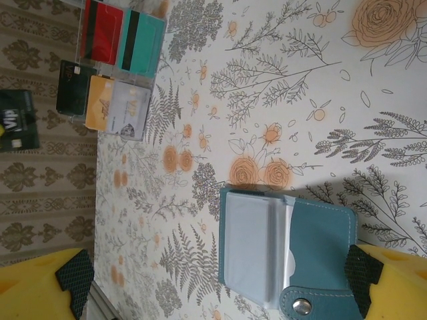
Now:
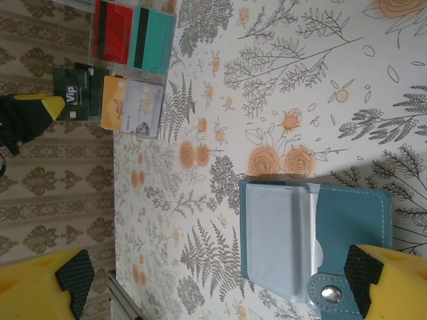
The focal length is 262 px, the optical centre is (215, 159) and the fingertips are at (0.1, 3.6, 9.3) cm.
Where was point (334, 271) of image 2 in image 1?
[305, 284]
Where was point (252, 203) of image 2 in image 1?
[231, 211]
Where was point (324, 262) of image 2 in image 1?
[296, 271]
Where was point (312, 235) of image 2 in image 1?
[286, 246]
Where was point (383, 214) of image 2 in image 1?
[350, 230]
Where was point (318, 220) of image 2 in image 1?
[292, 231]
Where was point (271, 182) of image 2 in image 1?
[251, 192]
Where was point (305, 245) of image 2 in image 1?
[279, 255]
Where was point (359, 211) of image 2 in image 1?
[329, 225]
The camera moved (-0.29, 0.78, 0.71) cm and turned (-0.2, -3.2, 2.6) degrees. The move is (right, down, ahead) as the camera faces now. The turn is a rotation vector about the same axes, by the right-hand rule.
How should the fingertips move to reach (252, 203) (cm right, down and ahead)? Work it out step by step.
Same point in image 1: (231, 211)
Lens distortion: small
Without the rotation = (231, 211) rotated by (0.2, 3.2, -2.6) degrees = (248, 209)
Shift in y = 209 - 203 = 6 px, too small to triangulate
Estimated depth ≈ 25.1 cm
Right of the camera = (x - centre x) * depth / focal length = (252 - 215) * 25.1 / 262 = 3.5 cm
Down from the camera = (y - centre y) * depth / focal length = (203 - 159) * 25.1 / 262 = 4.2 cm
Offset = (right, down, depth) - fingertips = (3.5, 4.2, 25.1) - (0.1, 3.6, 9.3) = (3.4, 0.6, 15.8) cm
Between the fingers? no
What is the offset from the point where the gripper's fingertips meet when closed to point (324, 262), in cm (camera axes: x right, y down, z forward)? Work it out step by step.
Same point in image 1: (296, 271)
Lens distortion: small
Without the rotation = (296, 271) rotated by (0.2, 3.2, -2.6) degrees = (317, 268)
Shift in x = 317 - 324 = -7 px, too small to triangulate
Estimated depth ≈ 18.9 cm
Right of the camera ≈ 8.0 cm
Down from the camera ≈ 7.5 cm
Offset = (right, down, depth) - fingertips = (8.0, 7.5, 18.9) - (0.1, 3.6, 9.3) = (7.9, 3.9, 9.6) cm
Between the fingers? no
